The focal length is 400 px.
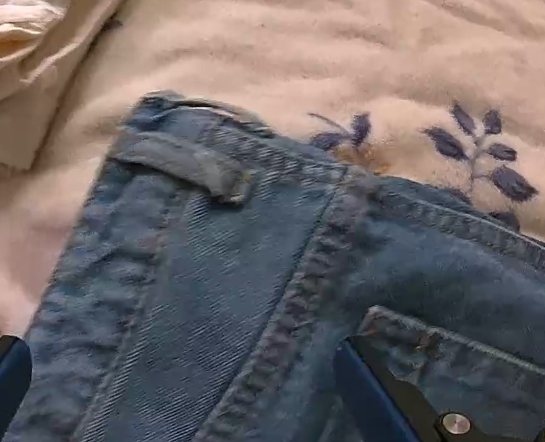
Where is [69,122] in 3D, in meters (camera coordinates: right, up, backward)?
(-0.107, 0.054, -0.190)

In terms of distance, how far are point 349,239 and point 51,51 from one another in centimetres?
16.8

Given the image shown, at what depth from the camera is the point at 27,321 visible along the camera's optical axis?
15.2 cm

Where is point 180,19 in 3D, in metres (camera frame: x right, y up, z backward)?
(-0.050, 0.120, -0.211)

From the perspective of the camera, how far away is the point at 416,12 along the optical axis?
0.21 meters

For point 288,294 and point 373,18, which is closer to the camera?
point 288,294

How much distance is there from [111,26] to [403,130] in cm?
17.9

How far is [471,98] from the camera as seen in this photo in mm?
193

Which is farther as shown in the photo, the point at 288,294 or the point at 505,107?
the point at 505,107

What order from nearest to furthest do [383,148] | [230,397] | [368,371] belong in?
[368,371], [230,397], [383,148]

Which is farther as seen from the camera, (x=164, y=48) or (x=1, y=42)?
(x=164, y=48)

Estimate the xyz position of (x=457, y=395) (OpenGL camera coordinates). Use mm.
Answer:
(68, -59, -120)

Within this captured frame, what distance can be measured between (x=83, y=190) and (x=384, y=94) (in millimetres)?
159

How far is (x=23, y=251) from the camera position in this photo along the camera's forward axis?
0.538 feet

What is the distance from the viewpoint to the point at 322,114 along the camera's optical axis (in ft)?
0.62

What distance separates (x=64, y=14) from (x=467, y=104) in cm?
21.8

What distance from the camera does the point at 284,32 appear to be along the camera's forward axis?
20.7cm

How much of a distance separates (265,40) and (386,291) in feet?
0.48

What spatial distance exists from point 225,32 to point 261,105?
5.6cm

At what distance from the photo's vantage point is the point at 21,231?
6.61 inches

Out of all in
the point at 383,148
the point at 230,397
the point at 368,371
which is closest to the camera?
the point at 368,371

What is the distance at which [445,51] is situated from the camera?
202 mm

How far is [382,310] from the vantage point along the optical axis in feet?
0.43
